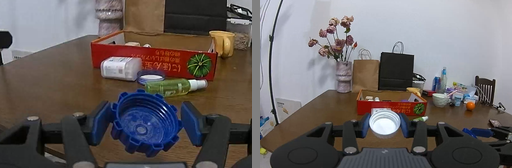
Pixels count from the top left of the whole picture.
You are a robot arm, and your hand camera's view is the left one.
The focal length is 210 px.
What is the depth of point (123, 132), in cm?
11.6
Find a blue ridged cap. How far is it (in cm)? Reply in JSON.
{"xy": [147, 123], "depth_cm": 13.4}
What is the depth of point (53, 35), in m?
1.21
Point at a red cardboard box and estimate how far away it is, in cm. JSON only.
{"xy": [154, 63], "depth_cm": 51.4}
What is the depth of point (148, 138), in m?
0.13
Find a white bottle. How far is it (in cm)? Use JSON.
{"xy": [120, 68], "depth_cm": 46.8}
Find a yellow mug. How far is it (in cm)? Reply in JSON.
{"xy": [223, 43], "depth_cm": 67.0}
